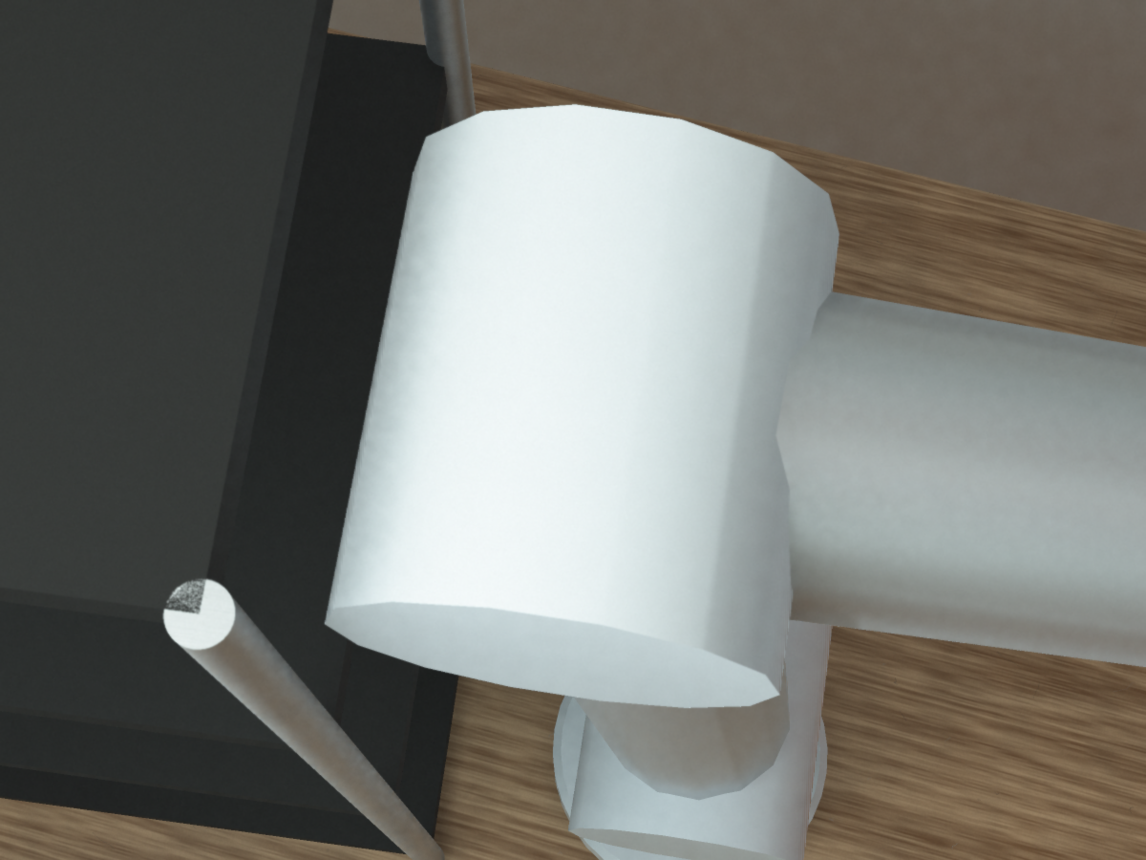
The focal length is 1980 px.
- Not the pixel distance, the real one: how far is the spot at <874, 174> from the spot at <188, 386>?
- 74.9 centimetres
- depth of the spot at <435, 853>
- 92.1 centimetres
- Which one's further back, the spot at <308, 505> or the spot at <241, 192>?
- the spot at <308, 505>
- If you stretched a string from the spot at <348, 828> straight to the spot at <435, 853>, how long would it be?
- 6.6 centimetres
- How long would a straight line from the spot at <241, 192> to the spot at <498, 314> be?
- 5.9 centimetres
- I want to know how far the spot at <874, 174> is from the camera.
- 108.4 centimetres
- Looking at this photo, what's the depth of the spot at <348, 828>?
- 97.0 centimetres
